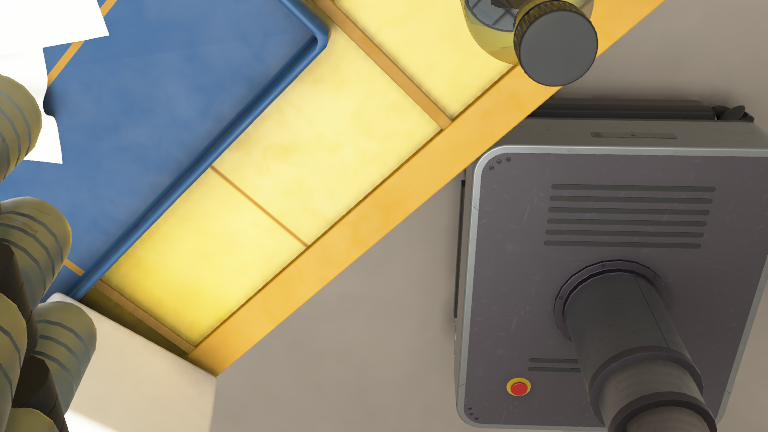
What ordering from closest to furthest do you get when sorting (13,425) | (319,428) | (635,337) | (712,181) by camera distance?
1. (13,425)
2. (635,337)
3. (712,181)
4. (319,428)

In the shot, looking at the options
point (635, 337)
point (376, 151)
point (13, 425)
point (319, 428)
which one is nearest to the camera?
point (13, 425)

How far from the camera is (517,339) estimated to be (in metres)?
1.34

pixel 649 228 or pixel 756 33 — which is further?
pixel 756 33

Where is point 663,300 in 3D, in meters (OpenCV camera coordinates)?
(0.505, 0.153, 1.275)

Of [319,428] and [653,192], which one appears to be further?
[319,428]

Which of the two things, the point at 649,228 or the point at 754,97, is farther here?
the point at 754,97

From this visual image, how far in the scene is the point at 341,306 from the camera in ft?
5.45

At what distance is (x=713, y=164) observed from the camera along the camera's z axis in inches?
45.24

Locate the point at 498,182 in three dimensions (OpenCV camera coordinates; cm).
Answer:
(19.1, -5.6, 118.0)

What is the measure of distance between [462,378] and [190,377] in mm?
749

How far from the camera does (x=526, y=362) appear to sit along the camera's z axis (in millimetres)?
1364

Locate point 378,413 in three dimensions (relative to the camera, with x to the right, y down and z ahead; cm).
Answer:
(-1.4, 51.0, 182.5)

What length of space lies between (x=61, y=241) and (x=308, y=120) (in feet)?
1.48

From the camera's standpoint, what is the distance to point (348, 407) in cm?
181.9

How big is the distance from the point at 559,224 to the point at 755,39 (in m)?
0.54

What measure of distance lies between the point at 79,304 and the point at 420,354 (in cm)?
112.2

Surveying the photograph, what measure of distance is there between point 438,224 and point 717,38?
2.146 ft

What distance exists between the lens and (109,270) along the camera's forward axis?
73.3cm

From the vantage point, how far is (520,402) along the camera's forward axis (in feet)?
4.64

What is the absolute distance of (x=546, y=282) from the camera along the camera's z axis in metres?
1.27

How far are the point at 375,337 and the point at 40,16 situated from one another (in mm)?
1228

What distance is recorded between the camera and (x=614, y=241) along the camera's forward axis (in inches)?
48.28
